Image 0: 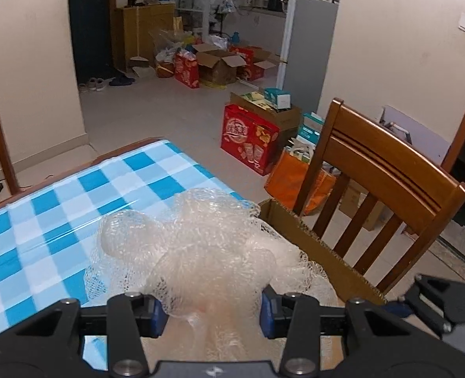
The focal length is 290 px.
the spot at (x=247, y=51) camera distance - 3.31m.
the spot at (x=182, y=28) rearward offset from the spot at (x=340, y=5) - 2.23m.
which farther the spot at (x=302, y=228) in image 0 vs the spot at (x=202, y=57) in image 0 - The spot at (x=202, y=57) in image 0.
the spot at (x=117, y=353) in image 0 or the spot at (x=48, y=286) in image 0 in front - The spot at (x=117, y=353) in image 0.
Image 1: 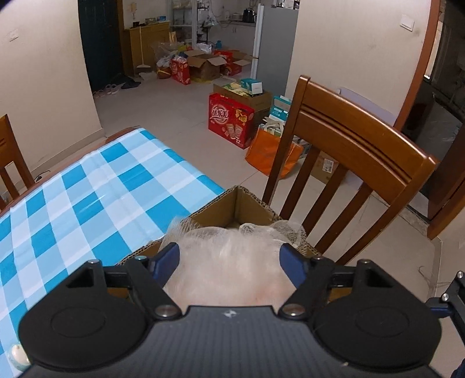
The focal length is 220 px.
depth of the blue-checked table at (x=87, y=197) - 0.34m.
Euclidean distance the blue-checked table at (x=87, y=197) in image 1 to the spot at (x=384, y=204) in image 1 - 1.84m.
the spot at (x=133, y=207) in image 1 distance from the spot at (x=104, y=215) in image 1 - 0.06m.
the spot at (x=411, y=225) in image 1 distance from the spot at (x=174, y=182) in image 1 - 1.81m.
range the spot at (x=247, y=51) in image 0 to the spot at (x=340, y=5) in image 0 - 2.08m.
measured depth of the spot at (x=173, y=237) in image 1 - 0.20m.
